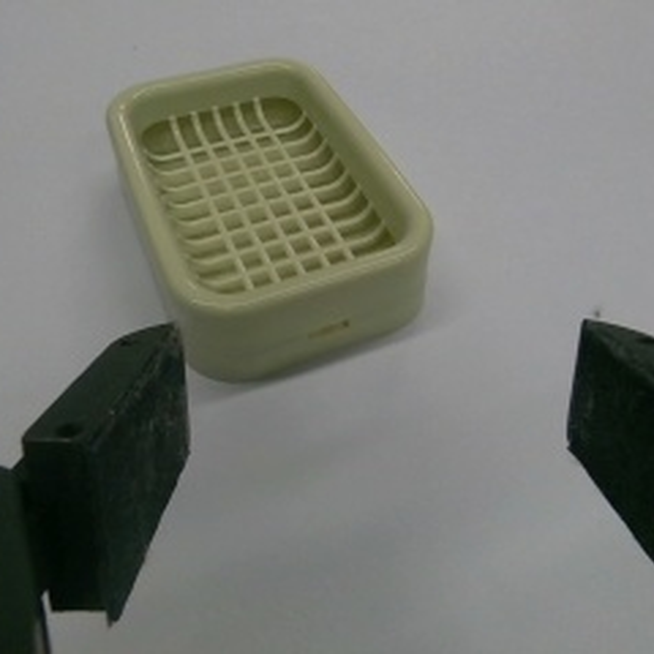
Estimate the soap dish's real width, not how big it looks in the image.

0.085 meters.

